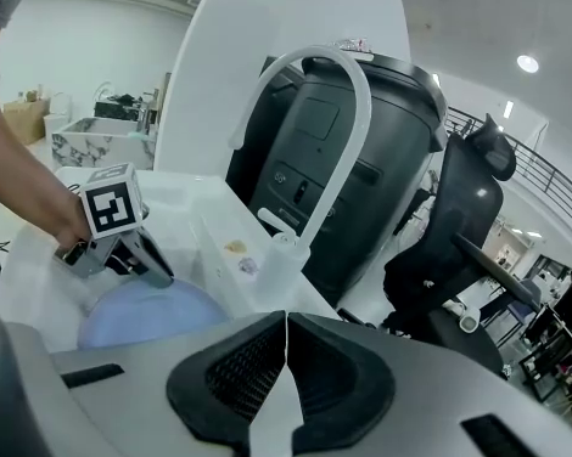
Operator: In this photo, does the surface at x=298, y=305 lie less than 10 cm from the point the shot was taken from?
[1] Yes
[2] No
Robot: 2
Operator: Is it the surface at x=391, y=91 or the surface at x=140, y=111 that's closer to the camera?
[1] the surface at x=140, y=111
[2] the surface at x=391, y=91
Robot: 2
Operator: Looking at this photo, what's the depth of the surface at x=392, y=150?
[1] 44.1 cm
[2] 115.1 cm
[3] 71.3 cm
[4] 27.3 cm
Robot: 1
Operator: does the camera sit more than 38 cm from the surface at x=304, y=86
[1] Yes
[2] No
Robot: 1
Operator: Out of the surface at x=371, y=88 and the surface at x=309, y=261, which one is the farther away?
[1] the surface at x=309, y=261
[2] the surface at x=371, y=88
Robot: 1
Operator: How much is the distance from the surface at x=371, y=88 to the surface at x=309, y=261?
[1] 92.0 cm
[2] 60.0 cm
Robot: 2
